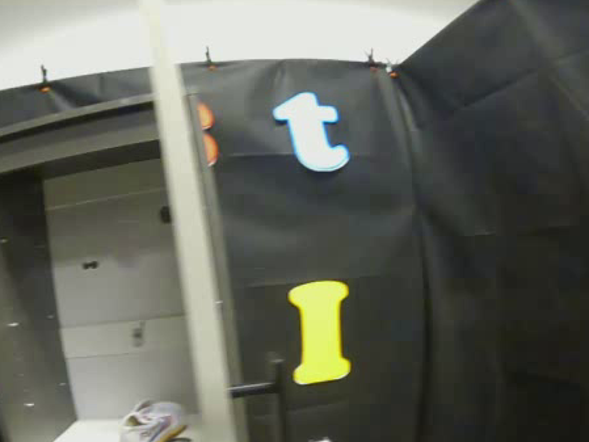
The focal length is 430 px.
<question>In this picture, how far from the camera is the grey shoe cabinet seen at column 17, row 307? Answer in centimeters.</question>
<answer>approx. 60.6 cm</answer>
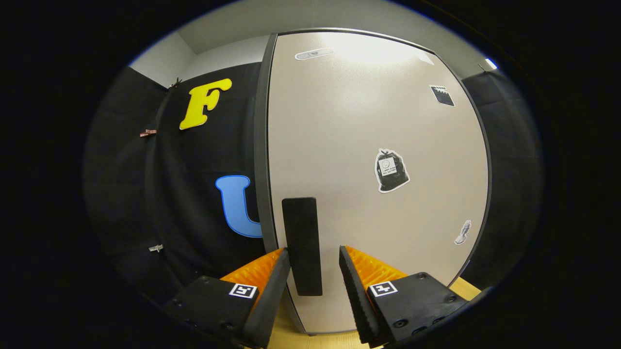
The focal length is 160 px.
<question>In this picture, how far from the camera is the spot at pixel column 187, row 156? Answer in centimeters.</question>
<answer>approx. 54.3 cm</answer>
